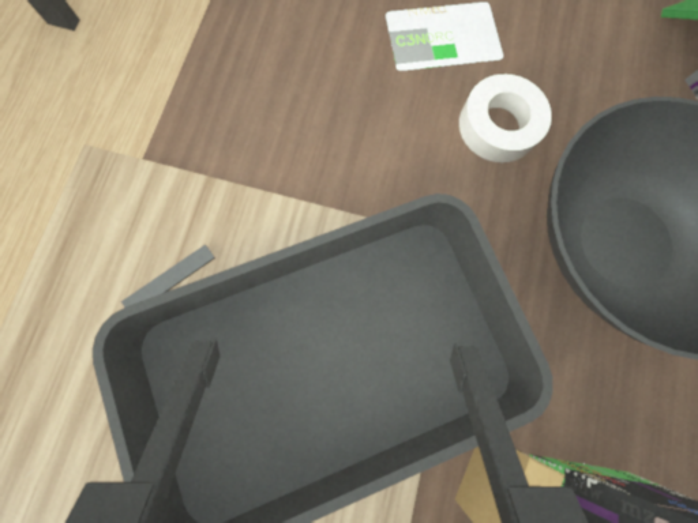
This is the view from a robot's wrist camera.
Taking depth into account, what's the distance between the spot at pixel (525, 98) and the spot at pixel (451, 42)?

0.078 m.

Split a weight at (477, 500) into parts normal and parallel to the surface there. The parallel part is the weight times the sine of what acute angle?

90 deg.

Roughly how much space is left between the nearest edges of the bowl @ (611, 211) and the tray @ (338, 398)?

0.033 m.

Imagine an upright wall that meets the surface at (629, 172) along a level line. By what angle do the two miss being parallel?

53 deg.

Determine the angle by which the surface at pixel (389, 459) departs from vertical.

0 deg.

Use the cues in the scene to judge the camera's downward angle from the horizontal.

77 deg.

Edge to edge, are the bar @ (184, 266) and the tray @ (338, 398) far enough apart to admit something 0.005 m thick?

Yes.

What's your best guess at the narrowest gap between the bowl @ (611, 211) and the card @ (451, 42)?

0.101 m.

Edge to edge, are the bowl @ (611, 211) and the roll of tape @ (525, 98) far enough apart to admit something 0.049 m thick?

No.

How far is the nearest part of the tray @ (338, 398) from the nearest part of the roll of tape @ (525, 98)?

0.063 m.

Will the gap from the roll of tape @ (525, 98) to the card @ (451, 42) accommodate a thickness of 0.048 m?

No.

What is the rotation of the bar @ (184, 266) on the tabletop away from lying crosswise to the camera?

37 deg.

